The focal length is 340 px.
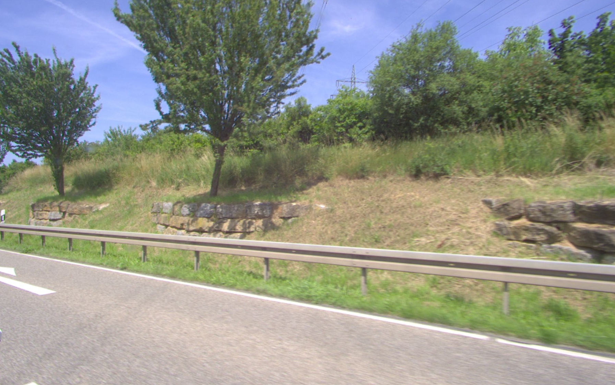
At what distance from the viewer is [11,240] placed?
509 inches

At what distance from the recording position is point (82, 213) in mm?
15818

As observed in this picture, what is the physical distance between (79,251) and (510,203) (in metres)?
11.8

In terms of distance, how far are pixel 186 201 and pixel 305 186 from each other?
4.01m

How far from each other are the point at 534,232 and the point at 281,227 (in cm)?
597

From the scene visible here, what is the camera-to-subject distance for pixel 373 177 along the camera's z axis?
418 inches

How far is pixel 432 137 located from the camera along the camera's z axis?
11.3m

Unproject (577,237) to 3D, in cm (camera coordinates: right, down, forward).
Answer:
(466, 75, 591)

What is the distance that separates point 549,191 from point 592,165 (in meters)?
1.73

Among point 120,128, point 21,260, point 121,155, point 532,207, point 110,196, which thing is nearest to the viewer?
point 532,207

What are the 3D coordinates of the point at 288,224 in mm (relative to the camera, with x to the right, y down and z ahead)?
(-562, 899, 9690)

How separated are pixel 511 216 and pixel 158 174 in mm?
14760

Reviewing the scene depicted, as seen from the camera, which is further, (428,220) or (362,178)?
(362,178)

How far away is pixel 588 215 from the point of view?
5.81 meters

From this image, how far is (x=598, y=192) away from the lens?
21.2ft

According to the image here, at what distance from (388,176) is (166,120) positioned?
6.76 m

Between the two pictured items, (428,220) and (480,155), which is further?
(480,155)

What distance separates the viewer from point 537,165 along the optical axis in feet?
27.6

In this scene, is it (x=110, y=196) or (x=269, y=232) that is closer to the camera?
(x=269, y=232)

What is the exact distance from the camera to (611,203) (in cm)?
556

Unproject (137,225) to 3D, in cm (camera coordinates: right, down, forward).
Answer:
(-656, 124, 1282)

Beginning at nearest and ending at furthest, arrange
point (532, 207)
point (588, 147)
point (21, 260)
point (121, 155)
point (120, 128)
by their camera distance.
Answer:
point (532, 207) → point (588, 147) → point (21, 260) → point (121, 155) → point (120, 128)

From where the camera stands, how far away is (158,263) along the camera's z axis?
8.39 m
